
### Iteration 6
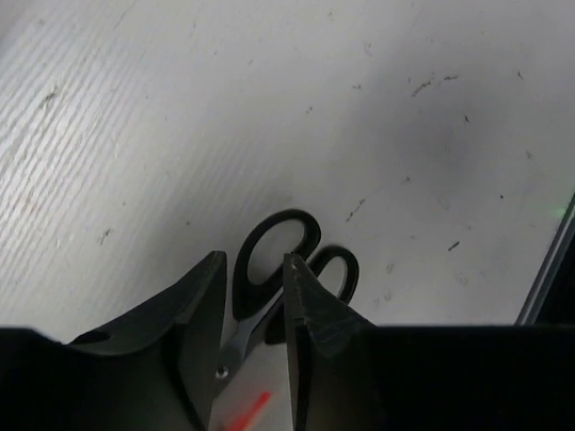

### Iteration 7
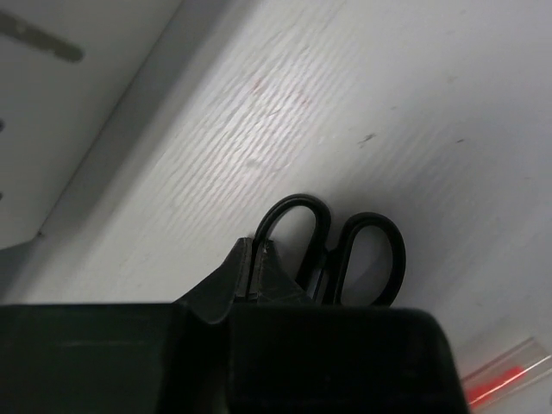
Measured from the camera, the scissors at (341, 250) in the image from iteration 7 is 141 mm away.
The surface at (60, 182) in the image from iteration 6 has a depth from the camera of 172 mm.
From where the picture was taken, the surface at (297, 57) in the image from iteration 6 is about 209 mm away.
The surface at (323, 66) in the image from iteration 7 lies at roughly 138 mm from the camera.
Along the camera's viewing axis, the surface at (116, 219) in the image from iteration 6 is 181 mm out.
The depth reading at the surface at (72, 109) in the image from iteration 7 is 128 mm.
